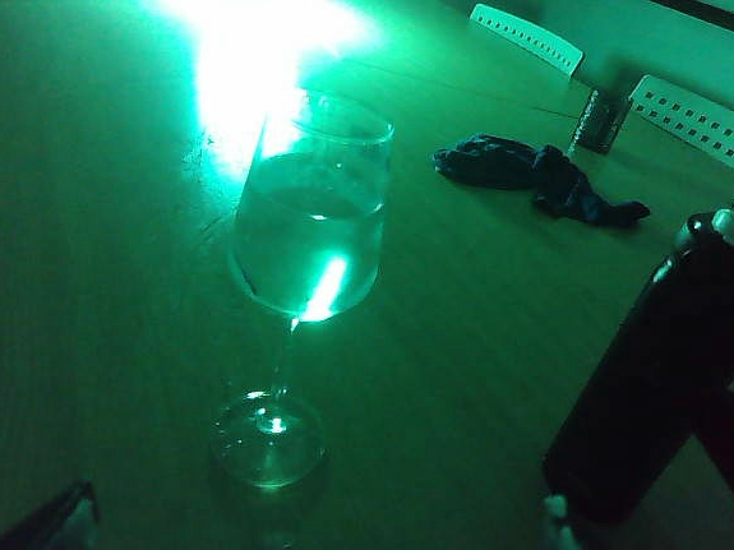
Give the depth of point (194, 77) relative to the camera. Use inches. 34.7 inches.
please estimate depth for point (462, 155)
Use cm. 81.1 centimetres.
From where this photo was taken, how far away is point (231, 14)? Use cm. 122.7 centimetres.
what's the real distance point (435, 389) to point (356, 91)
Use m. 0.698 metres.
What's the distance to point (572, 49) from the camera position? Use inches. 59.2 inches.
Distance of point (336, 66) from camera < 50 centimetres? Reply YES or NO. NO.
